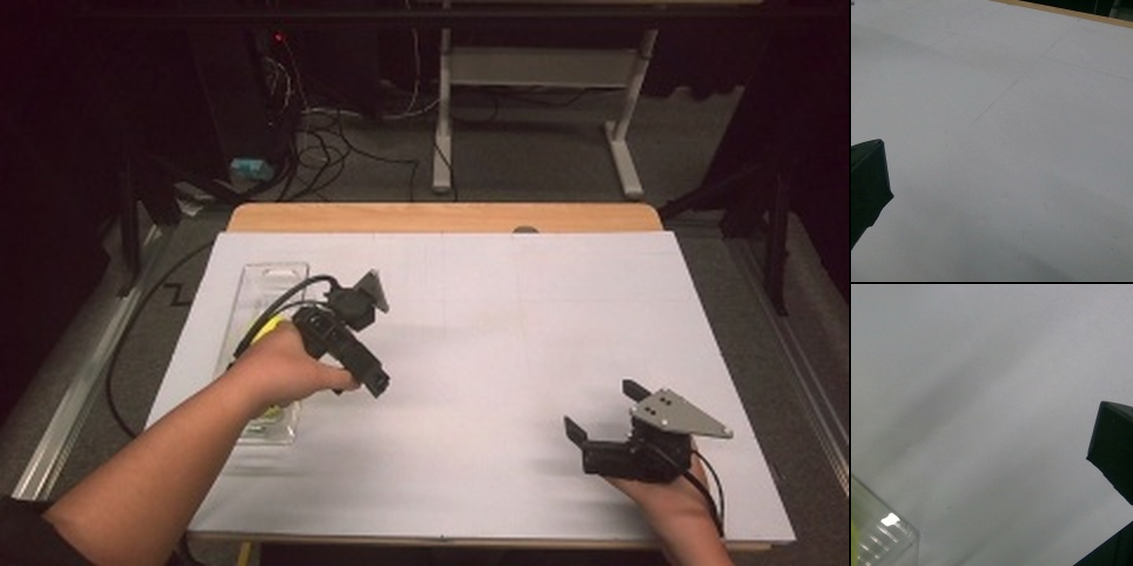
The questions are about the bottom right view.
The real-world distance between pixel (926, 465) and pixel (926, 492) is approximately 0.8 inches.
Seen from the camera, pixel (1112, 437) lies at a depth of 3.5 inches.
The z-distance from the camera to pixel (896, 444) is 6.8 inches.
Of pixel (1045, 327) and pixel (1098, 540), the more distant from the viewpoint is pixel (1098, 540).
